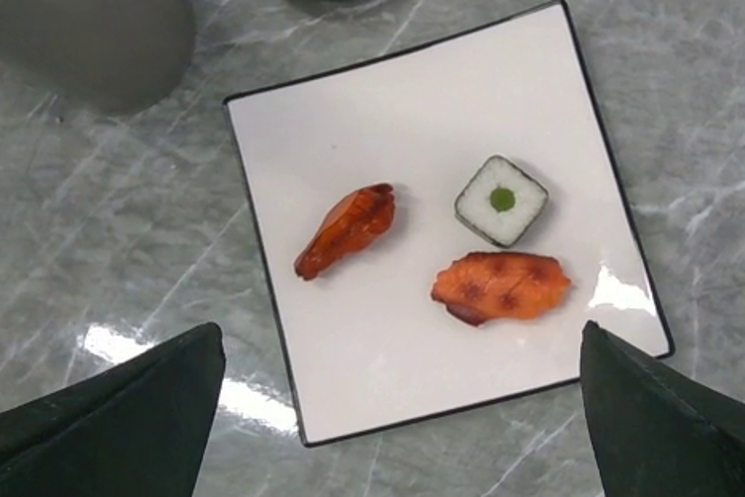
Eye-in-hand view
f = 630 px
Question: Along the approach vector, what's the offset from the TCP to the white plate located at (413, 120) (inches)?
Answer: About 9in, forward only.

